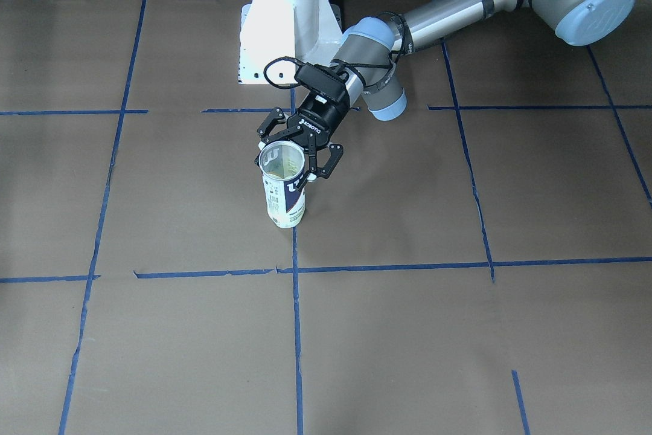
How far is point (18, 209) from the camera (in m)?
0.859
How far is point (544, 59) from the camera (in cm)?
110.2
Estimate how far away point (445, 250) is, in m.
0.862
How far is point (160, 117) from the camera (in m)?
0.968
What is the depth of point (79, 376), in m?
0.738
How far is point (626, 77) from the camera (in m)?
1.079
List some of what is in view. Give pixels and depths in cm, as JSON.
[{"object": "clear tennis ball can", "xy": [282, 162], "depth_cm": 76.4}]
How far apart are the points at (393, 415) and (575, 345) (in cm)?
37.9
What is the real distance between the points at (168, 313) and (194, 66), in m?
0.606
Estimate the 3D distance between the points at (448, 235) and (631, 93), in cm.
66.1
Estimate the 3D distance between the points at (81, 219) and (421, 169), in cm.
73.3
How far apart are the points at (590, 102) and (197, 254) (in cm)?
102.2
